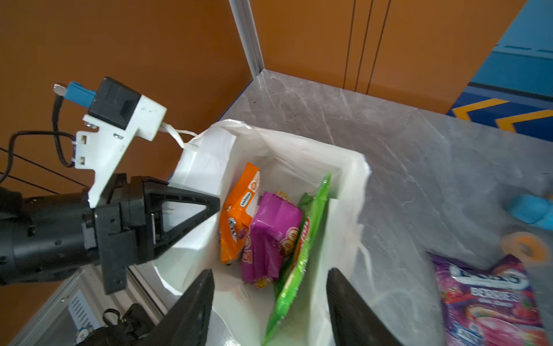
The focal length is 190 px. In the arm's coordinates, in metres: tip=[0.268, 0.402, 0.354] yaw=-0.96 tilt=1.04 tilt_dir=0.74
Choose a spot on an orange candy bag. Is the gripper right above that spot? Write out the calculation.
Orange candy bag: pixel (239, 212)
Going straight down, the gripper lands at: (293, 286)
Offset right in the picture ~ -0.066 m
Offset up in the picture ~ 0.080 m
Picture right, in the arm's axes = (cos(yaw), sin(yaw)) = (cos(-0.96), sin(-0.96)) = (0.574, -0.819)
Picture up, in the arm's axes = (-sin(yaw), cos(yaw)) = (0.819, 0.574)
Move = offset right * picture right + offset up * picture up = -0.066 * (0.574, -0.819) + 0.080 * (0.819, 0.574) = (0.028, 0.100) m
Goal = tip + move = (0.268, 0.402) + (0.028, 0.100) = (0.296, 0.502) m
Distance to move = sqrt(0.028**2 + 0.100**2) = 0.104 m
Lined up (within 0.02 m)? 0.104 >= 0.02, so no
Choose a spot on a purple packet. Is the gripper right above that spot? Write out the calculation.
Purple packet: pixel (490, 312)
Going straight down, the gripper lands at: (293, 286)
Offset right in the picture ~ 0.267 m
Offset up in the picture ~ -0.030 m
Picture right, in the arm's axes = (cos(yaw), sin(yaw)) = (cos(-0.96), sin(-0.96)) = (0.574, -0.819)
Picture up, in the arm's axes = (-sin(yaw), cos(yaw)) = (0.819, 0.574)
Move = offset right * picture right + offset up * picture up = 0.267 * (0.574, -0.819) + (-0.030) * (0.819, 0.574) = (0.129, -0.236) m
Goal = tip + move = (0.268, 0.402) + (0.129, -0.236) = (0.397, 0.166) m
Distance to move = sqrt(0.129**2 + (-0.236)**2) = 0.269 m
Lined up (within 0.02 m)? 0.269 >= 0.02, so no
